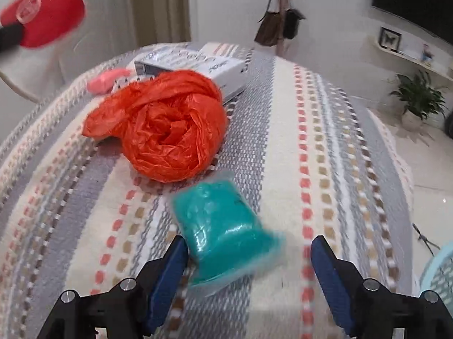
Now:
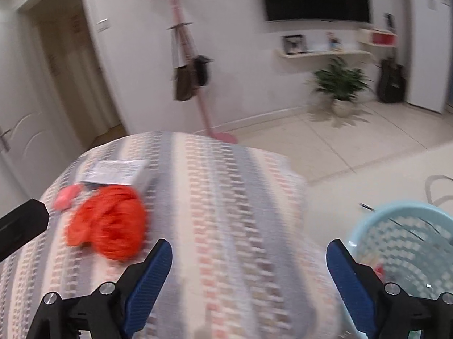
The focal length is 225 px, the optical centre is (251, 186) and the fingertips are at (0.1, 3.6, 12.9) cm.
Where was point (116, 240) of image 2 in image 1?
[164, 147]
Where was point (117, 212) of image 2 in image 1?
[185, 106]
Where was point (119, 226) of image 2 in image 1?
[180, 126]
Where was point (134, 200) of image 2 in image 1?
[214, 100]
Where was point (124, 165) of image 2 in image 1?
[208, 58]
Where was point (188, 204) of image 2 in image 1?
[287, 137]
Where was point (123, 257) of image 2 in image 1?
[164, 177]
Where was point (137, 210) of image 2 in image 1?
[214, 114]
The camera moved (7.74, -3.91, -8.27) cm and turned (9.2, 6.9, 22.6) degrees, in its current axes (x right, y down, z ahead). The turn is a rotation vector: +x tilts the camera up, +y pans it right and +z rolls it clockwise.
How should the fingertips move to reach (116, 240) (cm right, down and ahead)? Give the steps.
Match in image 1: (164, 147)
Lens distortion: too large to triangulate
Depth by eye ≈ 20.9 cm
Right of the camera ≈ -14.9 cm
Down from the camera ≈ 6.0 cm
From the fingertips = (right, down, depth) - fingertips = (-14.9, 6.0, 20.9) - (0.1, 3.6, 12.9) = (-15.0, 2.4, 8.0) cm
Would closing now pinch that exact spot? no
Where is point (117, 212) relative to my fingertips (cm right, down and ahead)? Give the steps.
Match in image 1: (185, 106)
Lens distortion: too large to triangulate
Depth by eye ≈ 22.9 cm
Right of the camera ≈ -15.7 cm
Down from the camera ≈ 3.1 cm
From the fingertips = (right, down, depth) - fingertips = (-15.7, 3.1, 22.9) - (0.1, 3.6, 12.9) = (-15.8, -0.5, 10.0) cm
Would closing now pinch that exact spot? no
